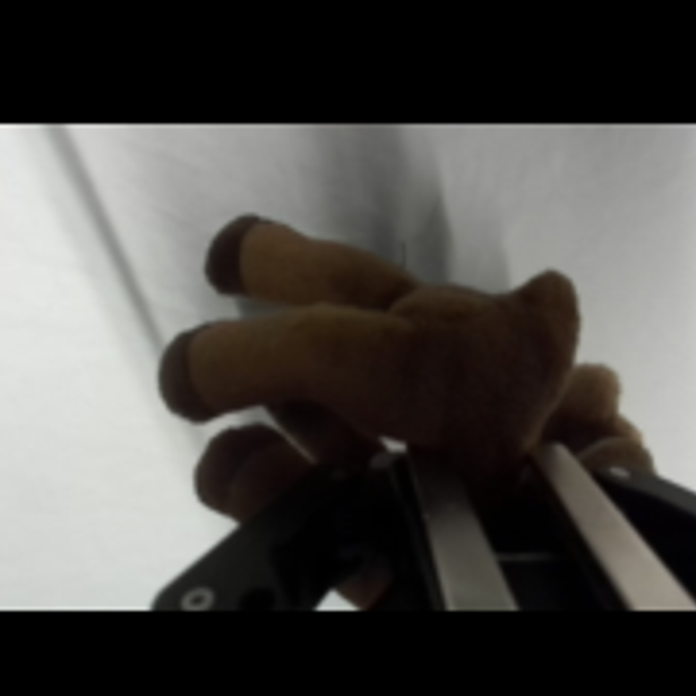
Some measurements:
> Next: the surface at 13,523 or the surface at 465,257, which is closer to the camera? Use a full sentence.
In the depth comparison of the surface at 13,523 and the surface at 465,257, the closer one is the surface at 465,257.
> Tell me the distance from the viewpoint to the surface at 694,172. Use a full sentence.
The range from the camera to the surface at 694,172 is 8.1in.
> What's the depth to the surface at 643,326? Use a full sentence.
The estimated depth of the surface at 643,326 from the camera is 9.0in.
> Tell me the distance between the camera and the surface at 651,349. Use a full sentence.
The z-distance from the camera to the surface at 651,349 is 9.2in.
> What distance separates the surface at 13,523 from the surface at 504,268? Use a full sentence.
A straight line from the surface at 13,523 to the surface at 504,268 would be 11.8in long.
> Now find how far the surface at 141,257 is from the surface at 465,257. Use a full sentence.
Taking depth into account, the surface at 465,257 and the surface at 141,257 are 5.9in apart.
